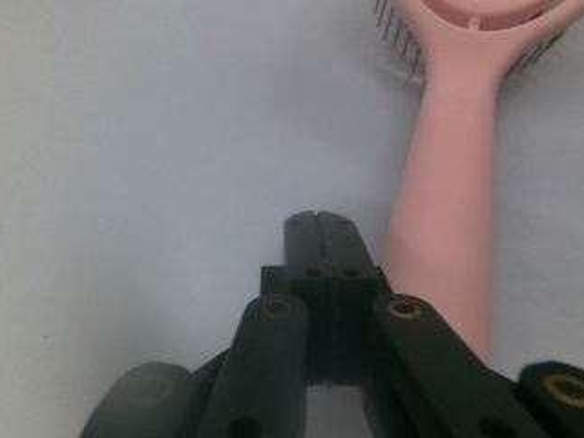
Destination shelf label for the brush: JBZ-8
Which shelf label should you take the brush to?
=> JBZ-8
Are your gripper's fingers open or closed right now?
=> Closed
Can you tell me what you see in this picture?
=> A pink hairbrush lies on a pale surface, with my dark gripper in front of it.
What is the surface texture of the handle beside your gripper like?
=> The handle looks smooth and plain.
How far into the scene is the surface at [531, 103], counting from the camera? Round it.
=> Approx. 14 cm.
